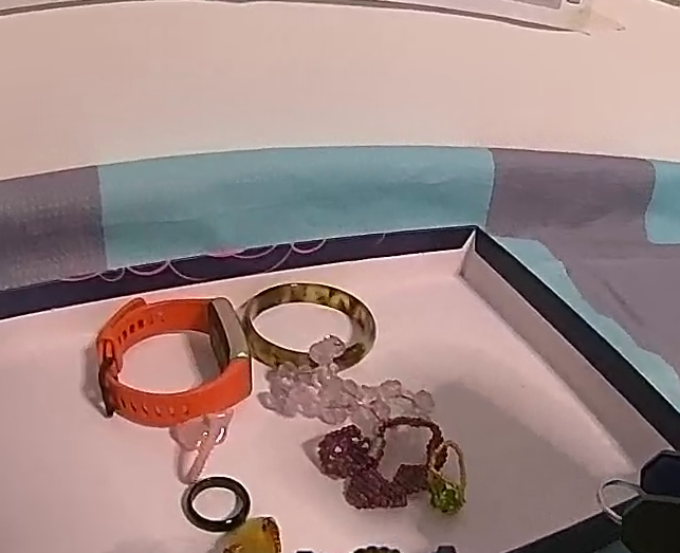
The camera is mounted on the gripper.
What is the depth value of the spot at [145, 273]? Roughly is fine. 29 centimeters
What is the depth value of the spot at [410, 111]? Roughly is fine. 41 centimeters
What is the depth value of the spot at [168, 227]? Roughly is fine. 36 centimeters
